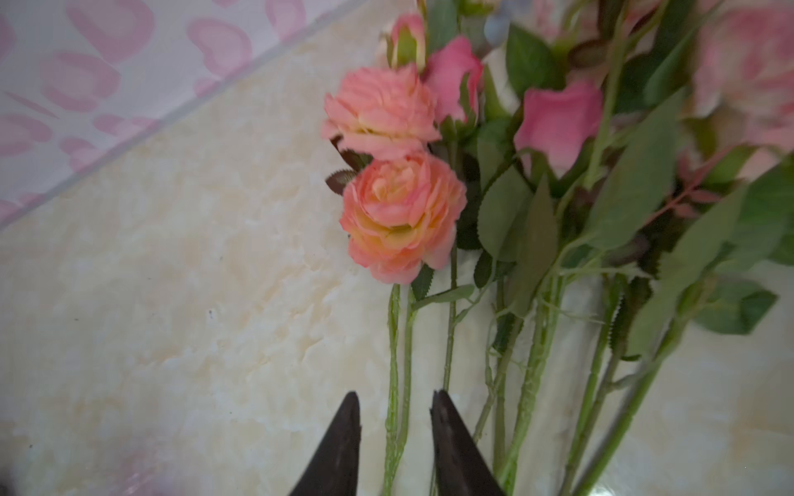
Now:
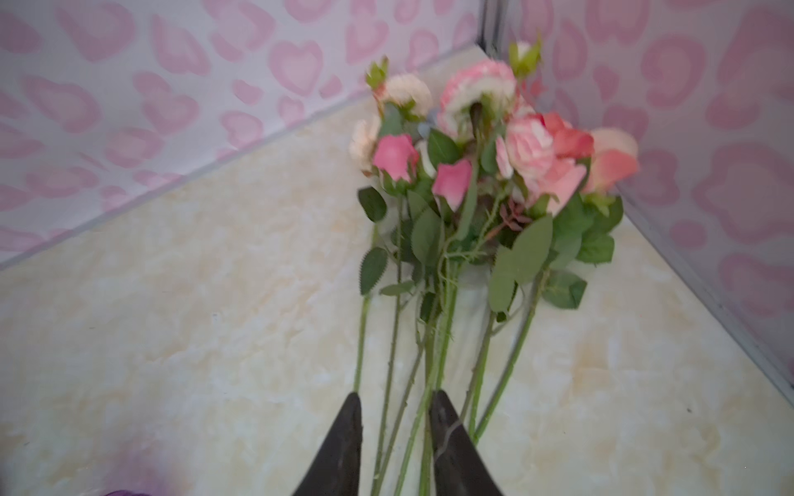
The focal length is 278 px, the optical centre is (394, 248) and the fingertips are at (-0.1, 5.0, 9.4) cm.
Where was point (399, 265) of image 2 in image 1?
[453, 254]
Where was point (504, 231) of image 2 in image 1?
[661, 219]
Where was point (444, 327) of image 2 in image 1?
[529, 364]
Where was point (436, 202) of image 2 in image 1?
[521, 159]
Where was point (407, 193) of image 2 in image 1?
[471, 143]
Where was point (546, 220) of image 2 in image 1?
[736, 195]
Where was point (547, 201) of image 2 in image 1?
[745, 159]
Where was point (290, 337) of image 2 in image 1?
[305, 347]
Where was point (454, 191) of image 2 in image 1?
[564, 141]
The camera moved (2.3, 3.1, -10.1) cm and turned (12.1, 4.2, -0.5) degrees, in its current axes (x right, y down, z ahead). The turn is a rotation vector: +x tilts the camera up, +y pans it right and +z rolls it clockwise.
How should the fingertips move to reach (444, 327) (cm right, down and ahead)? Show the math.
In image 1: (529, 364)
Lens distortion: small
Corrected for the turn = (529, 364) rotated by (-12.1, -4.2, 0.5) degrees = (518, 436)
Parallax in y = 436 − 327 = 109 px
Pixels from centre = 436 − 248 = 188 px
Depth = (focal length × move down − pixels from centre × move ahead) ÷ parallax = (278 × 3.1 − 188 × (-10.1)) ÷ 109 = (861.8 − (-1898.8)) ÷ 109 = 2760.6 ÷ 109 = 25.3 cm
Right of the camera ≈ 4.5 cm
Down from the camera ≈ 6.7 cm
From the fingertips = (right, down, depth) − fingertips = (4.5, 6.7, 25.3) − (-0.1, 5.0, 9.4) = (4.6, 1.7, 15.9) cm
Between the fingers? no
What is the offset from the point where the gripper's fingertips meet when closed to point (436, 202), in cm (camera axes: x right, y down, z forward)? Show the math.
In image 1: (521, 159)
Lens distortion: small
Corrected for the turn = (521, 159) rotated by (-12.1, -4.2, 0.5) degrees = (493, 223)
Parallax in x = 493 − 436 = 57 px
Pixels from centre = 493 − 394 = 99 px
Depth = (focal length × move right − pixels from centre × move ahead) ÷ parallax = (278 × 2.3 − 99 × (-10.1)) ÷ 57 = (639.4 − (-999.9)) ÷ 57 = 1639.3 ÷ 57 = 28.8 cm
Right of the camera ≈ 4.3 cm
Down from the camera ≈ -4.5 cm
From the fingertips = (right, down, depth) − fingertips = (4.3, -4.5, 28.8) − (-0.1, 5.0, 9.4) = (4.4, -9.5, 19.4) cm
Between the fingers? no
